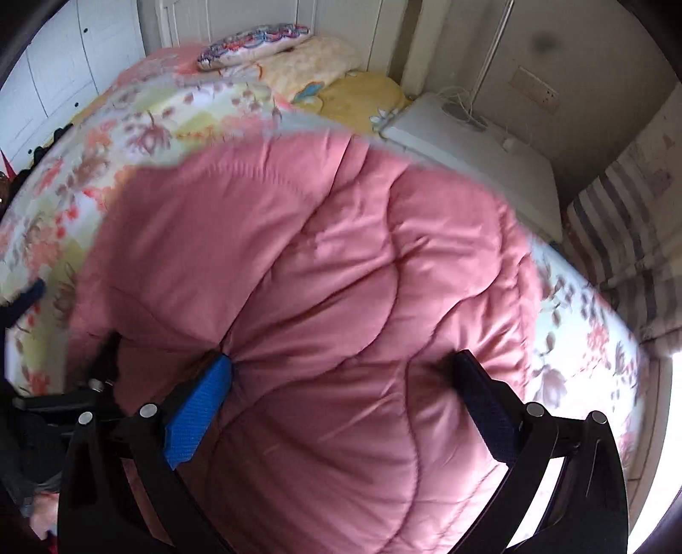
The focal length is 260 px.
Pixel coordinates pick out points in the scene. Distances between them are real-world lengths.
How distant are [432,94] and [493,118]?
0.208 m

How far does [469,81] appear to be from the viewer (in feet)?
1.800

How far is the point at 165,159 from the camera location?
216 mm

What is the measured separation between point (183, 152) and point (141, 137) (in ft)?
0.250

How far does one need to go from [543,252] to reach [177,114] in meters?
0.462

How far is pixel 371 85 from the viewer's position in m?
0.603

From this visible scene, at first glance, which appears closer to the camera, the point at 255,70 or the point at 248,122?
the point at 248,122

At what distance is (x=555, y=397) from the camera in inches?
6.59

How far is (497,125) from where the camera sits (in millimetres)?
615

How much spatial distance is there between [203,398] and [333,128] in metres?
0.277

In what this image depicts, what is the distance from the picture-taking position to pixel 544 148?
57.5cm

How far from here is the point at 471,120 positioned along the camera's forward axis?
57.9 cm

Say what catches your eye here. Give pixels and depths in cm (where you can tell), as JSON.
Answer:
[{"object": "striped curtain", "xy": [617, 238]}, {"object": "white nightstand", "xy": [477, 157], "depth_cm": 50.4}, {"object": "coat", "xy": [341, 277]}]

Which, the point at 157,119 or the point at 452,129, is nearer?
the point at 157,119

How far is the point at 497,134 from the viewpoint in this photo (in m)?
0.576

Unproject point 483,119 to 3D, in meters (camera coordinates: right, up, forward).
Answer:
(0.428, 0.495, 0.603)

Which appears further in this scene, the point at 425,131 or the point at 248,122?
the point at 425,131

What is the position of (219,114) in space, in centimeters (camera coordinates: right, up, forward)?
(-15.1, 20.6, 25.0)
